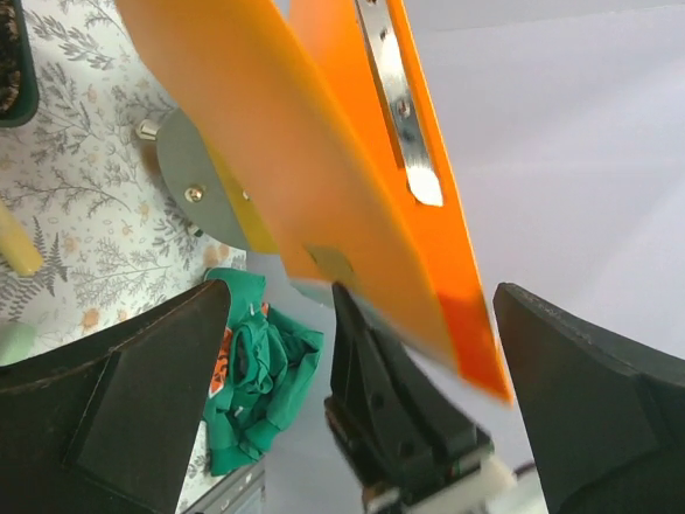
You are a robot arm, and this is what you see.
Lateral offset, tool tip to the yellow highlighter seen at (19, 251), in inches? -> 11.5 inches left
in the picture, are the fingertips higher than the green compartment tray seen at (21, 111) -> no
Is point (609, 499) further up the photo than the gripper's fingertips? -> no
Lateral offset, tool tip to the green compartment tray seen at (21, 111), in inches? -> 9.6 inches left
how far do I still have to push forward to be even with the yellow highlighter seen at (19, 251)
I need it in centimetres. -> 15.3 centimetres
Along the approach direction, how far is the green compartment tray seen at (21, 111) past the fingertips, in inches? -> 7.6 inches
